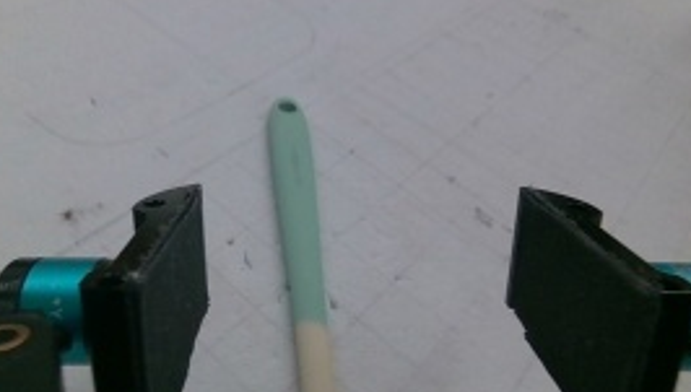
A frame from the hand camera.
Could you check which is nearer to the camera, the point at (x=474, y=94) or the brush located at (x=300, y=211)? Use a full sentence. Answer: Depth-wise, of the point at (x=474, y=94) and the brush located at (x=300, y=211), the nearer is the brush located at (x=300, y=211).
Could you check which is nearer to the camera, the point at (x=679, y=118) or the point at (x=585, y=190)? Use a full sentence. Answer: Depth-wise, of the point at (x=679, y=118) and the point at (x=585, y=190), the nearer is the point at (x=585, y=190).
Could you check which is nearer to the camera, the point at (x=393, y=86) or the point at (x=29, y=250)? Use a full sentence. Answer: Depth-wise, of the point at (x=393, y=86) and the point at (x=29, y=250), the nearer is the point at (x=29, y=250).
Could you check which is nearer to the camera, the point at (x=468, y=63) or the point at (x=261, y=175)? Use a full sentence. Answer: Depth-wise, of the point at (x=468, y=63) and the point at (x=261, y=175), the nearer is the point at (x=261, y=175).
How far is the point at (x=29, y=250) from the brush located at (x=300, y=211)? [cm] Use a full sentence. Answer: As the crow flies, the point at (x=29, y=250) to the brush located at (x=300, y=211) is 8.6 centimetres.
